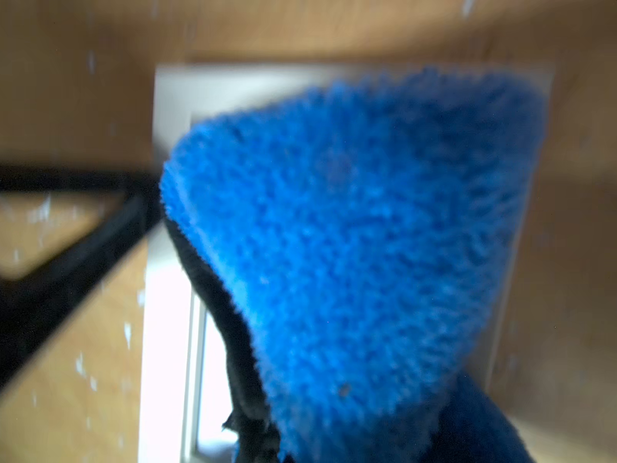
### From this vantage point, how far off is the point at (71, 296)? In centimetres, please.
~8.9 centimeters

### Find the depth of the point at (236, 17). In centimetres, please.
~11.9 centimeters

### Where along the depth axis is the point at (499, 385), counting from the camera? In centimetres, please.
~8.9 centimeters

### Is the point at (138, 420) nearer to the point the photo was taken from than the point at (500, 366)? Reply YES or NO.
NO

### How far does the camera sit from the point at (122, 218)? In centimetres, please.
~9.9 centimeters

